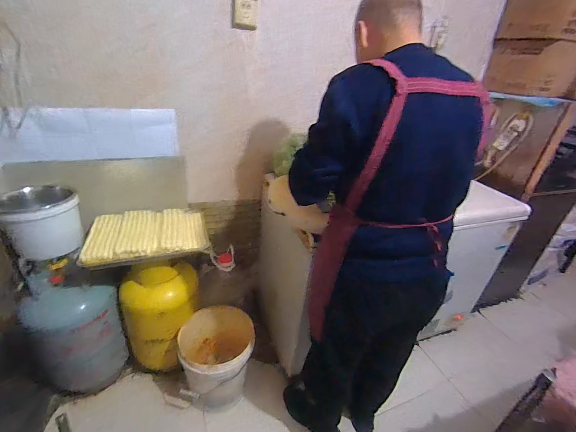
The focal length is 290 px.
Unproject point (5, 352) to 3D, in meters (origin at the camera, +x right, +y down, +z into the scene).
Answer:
(-1.134, 0.547, 1.144)

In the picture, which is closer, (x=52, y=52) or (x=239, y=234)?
(x=52, y=52)

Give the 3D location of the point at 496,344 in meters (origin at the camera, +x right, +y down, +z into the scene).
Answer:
(1.129, 0.699, 1.546)

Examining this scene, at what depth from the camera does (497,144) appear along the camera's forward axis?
1.55m

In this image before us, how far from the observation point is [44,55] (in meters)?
0.90

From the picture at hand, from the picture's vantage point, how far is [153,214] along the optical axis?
120.6 cm

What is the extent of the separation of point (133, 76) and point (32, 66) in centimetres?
28.2

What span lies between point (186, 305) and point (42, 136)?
0.80 meters

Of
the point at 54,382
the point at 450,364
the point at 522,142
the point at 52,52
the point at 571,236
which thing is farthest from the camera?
the point at 571,236

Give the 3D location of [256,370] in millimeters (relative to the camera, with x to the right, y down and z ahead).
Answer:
(-148, 719, 1326)

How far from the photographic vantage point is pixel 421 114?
2.358 feet

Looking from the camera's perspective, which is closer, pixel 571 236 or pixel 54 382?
pixel 54 382

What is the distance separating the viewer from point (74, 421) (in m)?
1.11

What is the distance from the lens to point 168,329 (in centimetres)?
117.0

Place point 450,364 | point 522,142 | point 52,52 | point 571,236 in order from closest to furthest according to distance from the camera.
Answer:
point 52,52 < point 522,142 < point 450,364 < point 571,236

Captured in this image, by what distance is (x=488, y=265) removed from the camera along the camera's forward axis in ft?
4.76

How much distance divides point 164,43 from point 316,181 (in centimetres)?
83.3

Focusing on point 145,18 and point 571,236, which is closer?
point 145,18

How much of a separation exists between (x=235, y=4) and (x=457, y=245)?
1.53 meters

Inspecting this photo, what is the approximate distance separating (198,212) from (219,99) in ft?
1.60

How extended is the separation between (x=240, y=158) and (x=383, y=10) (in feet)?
2.64

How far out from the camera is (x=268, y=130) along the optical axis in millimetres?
1298

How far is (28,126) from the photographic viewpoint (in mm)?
948
